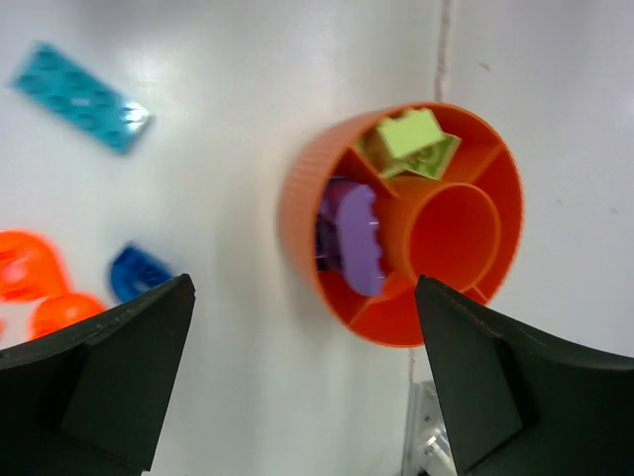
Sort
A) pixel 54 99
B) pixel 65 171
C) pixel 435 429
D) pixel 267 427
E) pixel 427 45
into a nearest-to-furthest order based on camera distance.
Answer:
pixel 54 99 → pixel 65 171 → pixel 427 45 → pixel 267 427 → pixel 435 429

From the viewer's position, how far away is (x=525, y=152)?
35.3 cm

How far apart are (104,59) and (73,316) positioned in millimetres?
164

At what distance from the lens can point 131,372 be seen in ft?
0.335

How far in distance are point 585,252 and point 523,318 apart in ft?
0.330

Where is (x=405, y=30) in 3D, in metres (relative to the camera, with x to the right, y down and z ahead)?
(0.065, -0.159, 0.295)

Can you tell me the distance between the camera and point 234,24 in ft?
0.835

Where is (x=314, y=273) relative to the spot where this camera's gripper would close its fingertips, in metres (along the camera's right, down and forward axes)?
(0.003, 0.000, 0.056)

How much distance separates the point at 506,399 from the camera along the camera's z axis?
7.8 centimetres

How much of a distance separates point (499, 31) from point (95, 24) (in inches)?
11.80

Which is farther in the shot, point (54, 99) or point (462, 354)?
point (54, 99)

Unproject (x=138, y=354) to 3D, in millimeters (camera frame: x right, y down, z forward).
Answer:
(-50, 32, 106)

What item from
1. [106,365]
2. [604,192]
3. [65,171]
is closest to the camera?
[106,365]

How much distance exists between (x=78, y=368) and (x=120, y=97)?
0.640 feet

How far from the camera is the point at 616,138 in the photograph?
390 millimetres

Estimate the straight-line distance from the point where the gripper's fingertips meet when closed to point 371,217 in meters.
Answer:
0.072

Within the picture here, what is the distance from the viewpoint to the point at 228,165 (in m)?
0.272

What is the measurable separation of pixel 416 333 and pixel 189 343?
0.545 feet

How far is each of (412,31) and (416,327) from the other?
8.76 inches

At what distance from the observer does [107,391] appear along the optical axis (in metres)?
0.091

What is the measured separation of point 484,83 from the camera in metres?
0.324

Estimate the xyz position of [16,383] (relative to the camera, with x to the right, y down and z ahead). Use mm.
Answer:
(-51, 24, 65)

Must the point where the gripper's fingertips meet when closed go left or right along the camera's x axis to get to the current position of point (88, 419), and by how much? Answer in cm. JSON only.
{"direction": "left", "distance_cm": 4.4}

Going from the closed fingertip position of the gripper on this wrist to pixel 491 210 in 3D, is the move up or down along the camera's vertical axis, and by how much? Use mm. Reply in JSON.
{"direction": "up", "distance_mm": 34}

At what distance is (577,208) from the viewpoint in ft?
1.285

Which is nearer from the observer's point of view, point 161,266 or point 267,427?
point 161,266

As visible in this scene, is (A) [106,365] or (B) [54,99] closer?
(A) [106,365]
